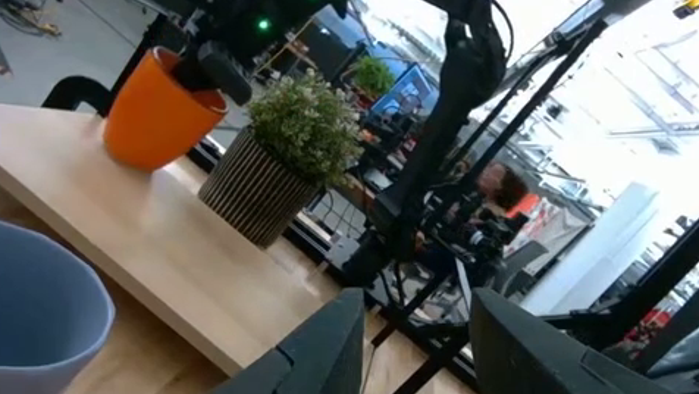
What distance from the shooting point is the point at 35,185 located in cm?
36.0

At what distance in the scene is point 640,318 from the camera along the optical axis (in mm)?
676

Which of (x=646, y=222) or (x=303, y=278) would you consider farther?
(x=646, y=222)

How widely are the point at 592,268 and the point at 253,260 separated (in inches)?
140.79

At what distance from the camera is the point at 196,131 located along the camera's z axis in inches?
18.75

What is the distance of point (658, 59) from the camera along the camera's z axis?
3.429 meters

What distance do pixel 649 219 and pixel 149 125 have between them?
382.1 centimetres

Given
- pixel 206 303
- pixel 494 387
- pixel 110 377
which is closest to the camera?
pixel 494 387

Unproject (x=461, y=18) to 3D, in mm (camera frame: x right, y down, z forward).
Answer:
(137, -216, 582)

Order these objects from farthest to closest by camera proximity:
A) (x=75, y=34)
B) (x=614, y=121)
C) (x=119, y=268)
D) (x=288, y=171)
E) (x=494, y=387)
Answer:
(x=75, y=34), (x=614, y=121), (x=288, y=171), (x=119, y=268), (x=494, y=387)

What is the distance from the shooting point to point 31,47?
10.659 feet

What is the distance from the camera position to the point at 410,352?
0.691 metres

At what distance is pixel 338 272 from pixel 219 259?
32.5 cm

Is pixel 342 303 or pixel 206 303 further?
pixel 206 303

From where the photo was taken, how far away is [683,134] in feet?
11.415

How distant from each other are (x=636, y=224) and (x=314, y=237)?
11.240 feet

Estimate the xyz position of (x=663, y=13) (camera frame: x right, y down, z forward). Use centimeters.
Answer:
(204.7, -119.5, 302.9)

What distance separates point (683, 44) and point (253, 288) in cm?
374.9

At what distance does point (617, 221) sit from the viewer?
3.464 meters

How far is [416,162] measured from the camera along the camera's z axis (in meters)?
0.702

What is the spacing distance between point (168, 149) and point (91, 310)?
0.277m

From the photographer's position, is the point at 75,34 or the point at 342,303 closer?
the point at 342,303

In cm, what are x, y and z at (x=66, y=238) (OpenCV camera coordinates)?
(-20.1, 3.0, 34.9)
